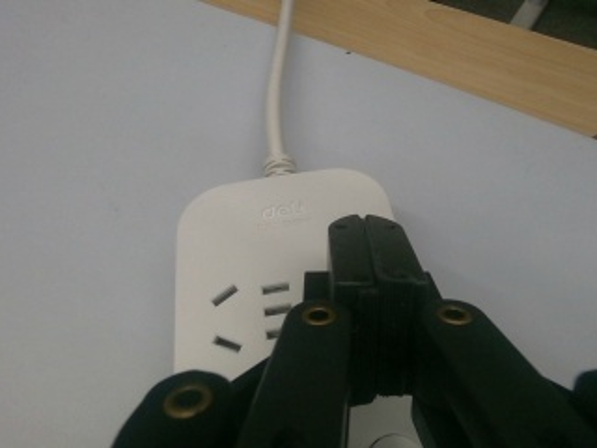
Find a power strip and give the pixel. (232,252)
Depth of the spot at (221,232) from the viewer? 12.0 centimeters
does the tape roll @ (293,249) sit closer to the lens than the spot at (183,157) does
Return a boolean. not in the image
